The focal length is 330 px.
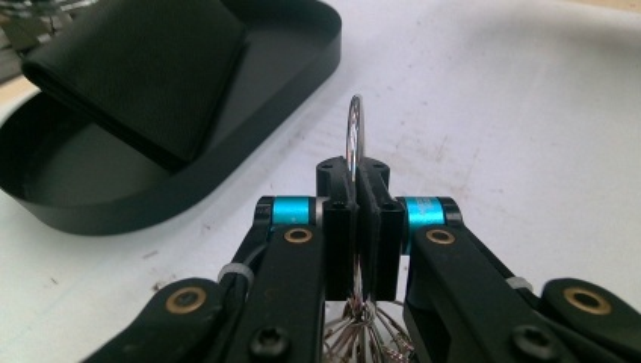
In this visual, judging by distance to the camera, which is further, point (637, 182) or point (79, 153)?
point (79, 153)

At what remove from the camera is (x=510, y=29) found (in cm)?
34.2

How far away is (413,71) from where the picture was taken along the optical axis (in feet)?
0.966

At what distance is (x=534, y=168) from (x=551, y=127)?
50 millimetres

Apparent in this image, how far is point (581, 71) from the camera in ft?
0.947

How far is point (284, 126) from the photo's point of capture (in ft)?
0.820

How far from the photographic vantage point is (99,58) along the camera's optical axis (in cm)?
18.9

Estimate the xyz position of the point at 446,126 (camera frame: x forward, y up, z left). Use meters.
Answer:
(0.246, 0.042, -0.095)

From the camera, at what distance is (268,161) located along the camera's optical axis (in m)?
0.227

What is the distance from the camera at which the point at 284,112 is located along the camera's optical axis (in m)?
0.247

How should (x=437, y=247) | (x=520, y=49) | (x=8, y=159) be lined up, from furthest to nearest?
(x=520, y=49), (x=8, y=159), (x=437, y=247)

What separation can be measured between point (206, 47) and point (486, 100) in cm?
23.3

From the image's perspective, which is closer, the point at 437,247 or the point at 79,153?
the point at 437,247

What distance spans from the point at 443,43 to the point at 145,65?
27.0 cm

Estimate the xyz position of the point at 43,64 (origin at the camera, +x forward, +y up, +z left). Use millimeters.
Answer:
(164, 59, 140)

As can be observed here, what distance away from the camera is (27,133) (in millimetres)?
228

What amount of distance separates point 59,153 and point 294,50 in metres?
0.215
